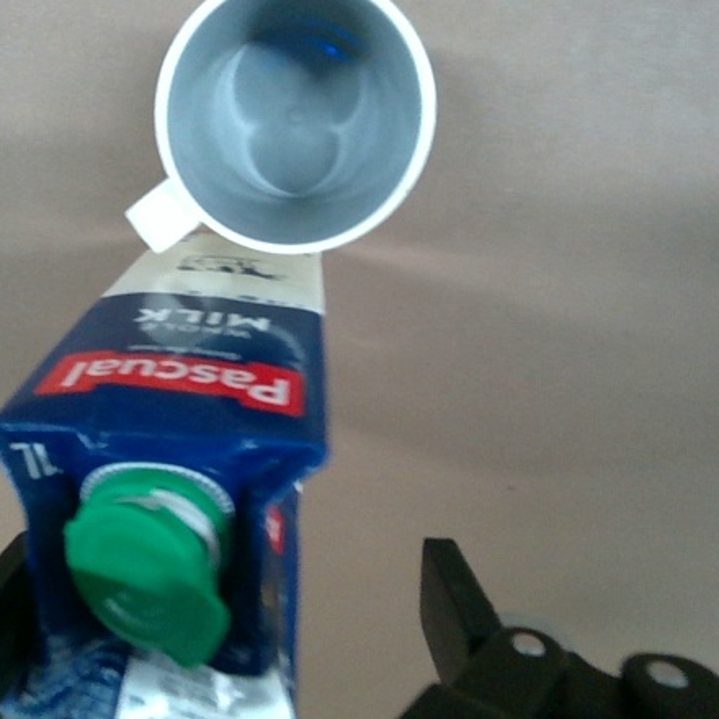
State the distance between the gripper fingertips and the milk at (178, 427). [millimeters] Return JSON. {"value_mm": 70}
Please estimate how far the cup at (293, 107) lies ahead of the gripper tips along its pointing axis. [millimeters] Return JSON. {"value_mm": 124}
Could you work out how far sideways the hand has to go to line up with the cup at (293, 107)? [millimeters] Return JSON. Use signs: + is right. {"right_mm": 17}
